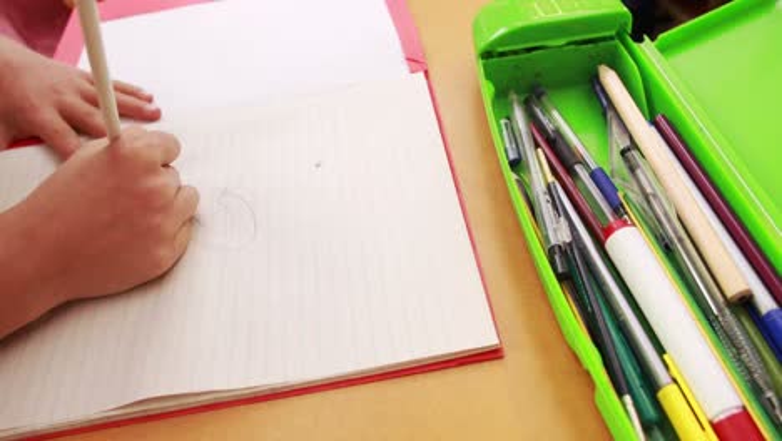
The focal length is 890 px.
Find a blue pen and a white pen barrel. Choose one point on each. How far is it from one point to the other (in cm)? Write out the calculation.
Blue pen: at (582, 152), depth ≈ 49.0 cm
White pen barrel: at (672, 321), depth ≈ 41.5 cm
Gap in the image plane ≈ 8.8 cm
Depth gap = 49.0 − 41.5 = 7.5 cm
Distance = √(gap in the image plane² + depth gap²) = √(8.8² + 7.5²) = 11.6 cm
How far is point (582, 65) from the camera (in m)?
0.530
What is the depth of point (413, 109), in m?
0.531
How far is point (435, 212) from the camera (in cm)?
48.2
